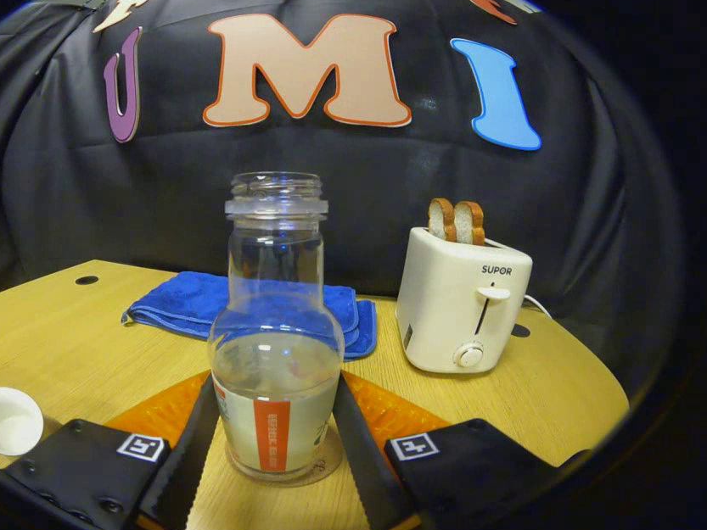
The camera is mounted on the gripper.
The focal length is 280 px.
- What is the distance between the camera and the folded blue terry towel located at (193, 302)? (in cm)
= 34.2
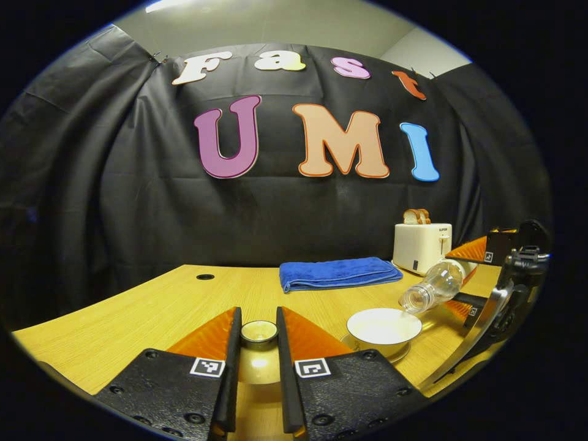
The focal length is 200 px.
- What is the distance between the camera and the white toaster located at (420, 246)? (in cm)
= 48.6
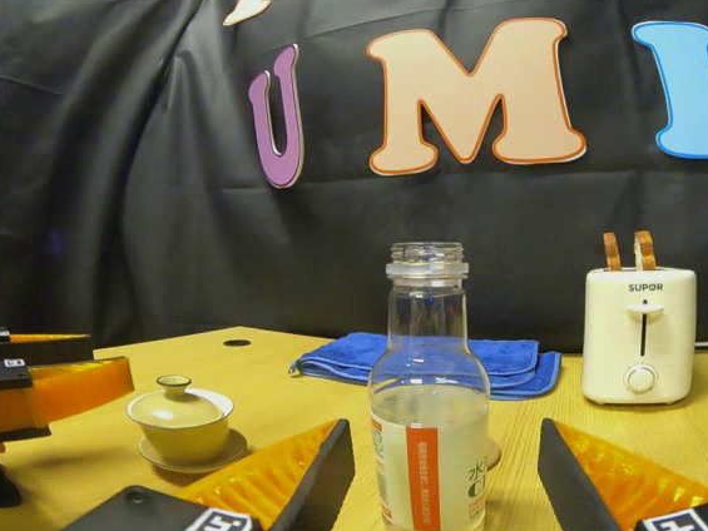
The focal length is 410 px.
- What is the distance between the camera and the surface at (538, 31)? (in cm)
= 49.9
